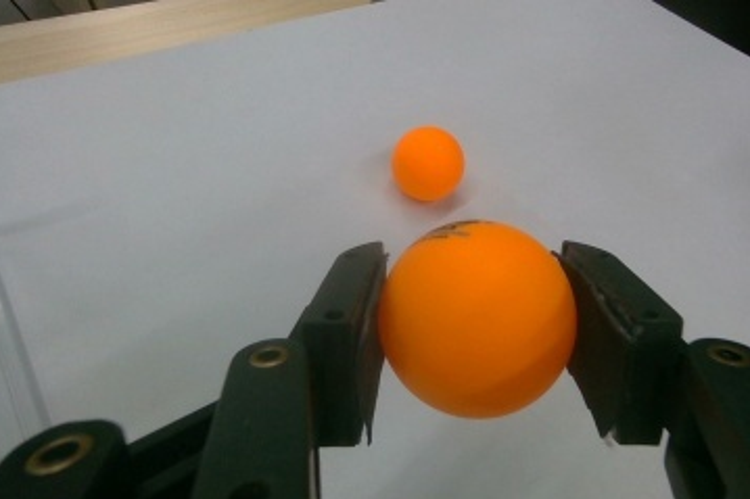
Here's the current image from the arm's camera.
> Not the length, the width: how wide is the orange ball seen at (475, 301)?
0.034 m
